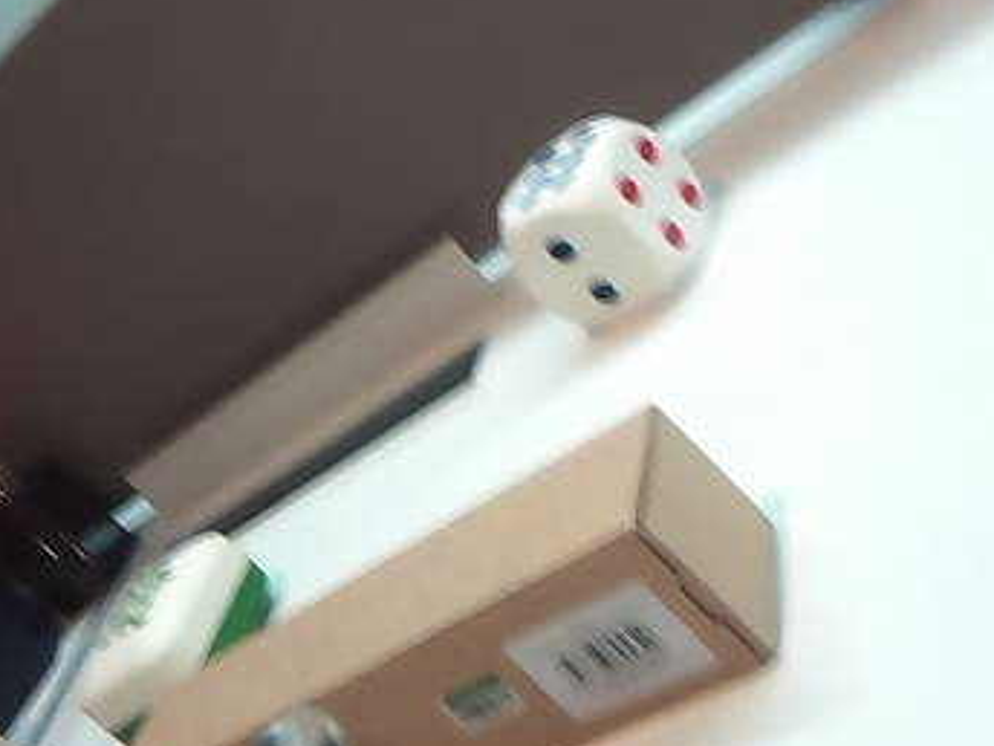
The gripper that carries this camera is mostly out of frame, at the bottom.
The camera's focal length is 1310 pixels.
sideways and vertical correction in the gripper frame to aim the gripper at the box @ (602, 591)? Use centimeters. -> It's 6.0 cm right and 23.4 cm down in the gripper's frame.
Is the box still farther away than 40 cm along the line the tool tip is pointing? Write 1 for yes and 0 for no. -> 0
